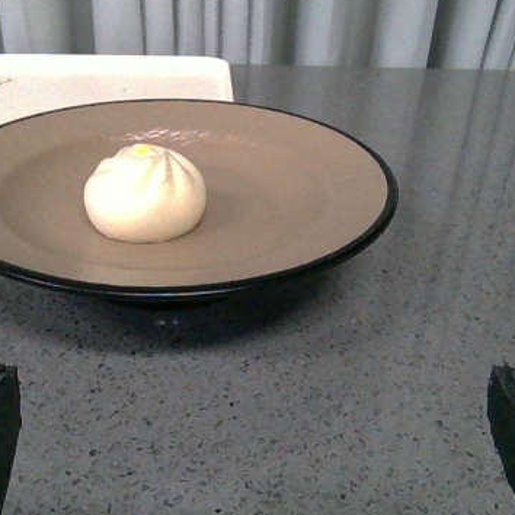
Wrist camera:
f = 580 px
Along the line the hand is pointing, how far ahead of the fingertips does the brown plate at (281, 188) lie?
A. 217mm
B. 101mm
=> A.
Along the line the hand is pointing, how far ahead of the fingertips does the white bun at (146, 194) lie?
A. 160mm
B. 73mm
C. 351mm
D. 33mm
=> A.
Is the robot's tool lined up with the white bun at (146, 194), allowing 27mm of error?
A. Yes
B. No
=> B.
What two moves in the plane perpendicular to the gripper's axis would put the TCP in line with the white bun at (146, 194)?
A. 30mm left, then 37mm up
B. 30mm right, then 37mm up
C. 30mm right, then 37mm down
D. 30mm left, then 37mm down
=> D.
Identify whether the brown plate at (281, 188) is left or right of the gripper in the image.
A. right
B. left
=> A.
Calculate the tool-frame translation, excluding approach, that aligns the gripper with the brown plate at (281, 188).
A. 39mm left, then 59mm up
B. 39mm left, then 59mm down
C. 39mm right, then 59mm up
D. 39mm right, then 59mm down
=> D.
